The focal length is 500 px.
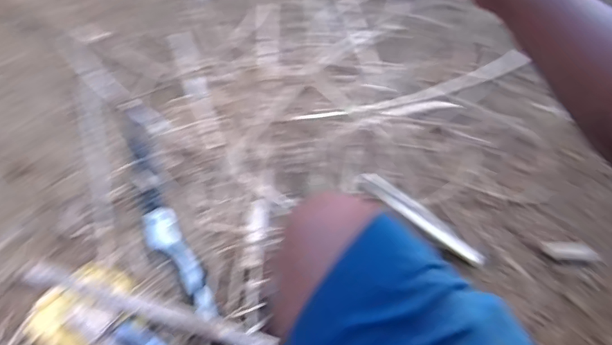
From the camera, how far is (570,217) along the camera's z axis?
1119mm

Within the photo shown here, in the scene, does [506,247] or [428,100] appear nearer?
[506,247]

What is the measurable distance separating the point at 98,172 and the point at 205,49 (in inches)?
16.98

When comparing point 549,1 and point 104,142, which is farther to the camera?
point 104,142

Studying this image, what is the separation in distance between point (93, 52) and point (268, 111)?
18.37 inches

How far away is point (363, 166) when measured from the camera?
1.096m

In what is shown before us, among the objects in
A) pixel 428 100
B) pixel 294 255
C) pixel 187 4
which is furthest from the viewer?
pixel 187 4

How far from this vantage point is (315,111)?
1.133 meters

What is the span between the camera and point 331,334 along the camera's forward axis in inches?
17.98

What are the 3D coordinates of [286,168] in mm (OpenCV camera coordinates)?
(-44, -8, 1102)

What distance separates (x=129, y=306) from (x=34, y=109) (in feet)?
1.780

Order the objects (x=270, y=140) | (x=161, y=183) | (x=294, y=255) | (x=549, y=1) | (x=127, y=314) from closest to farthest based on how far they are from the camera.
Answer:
1. (x=549, y=1)
2. (x=294, y=255)
3. (x=127, y=314)
4. (x=161, y=183)
5. (x=270, y=140)

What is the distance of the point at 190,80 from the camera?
1.198 metres

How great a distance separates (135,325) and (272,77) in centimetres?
64.2

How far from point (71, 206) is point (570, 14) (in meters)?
0.923

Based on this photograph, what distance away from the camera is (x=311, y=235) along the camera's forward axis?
51.8cm

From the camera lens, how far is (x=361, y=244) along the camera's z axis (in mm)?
466

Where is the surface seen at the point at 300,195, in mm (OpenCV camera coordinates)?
(-12, 47, 1039)

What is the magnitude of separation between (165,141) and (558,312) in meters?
0.885

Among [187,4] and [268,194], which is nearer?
[268,194]

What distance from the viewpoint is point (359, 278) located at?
18.15 inches

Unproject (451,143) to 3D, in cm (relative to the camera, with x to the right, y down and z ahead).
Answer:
(34.5, -7.0, 117.5)

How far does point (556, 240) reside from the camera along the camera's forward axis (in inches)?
42.36
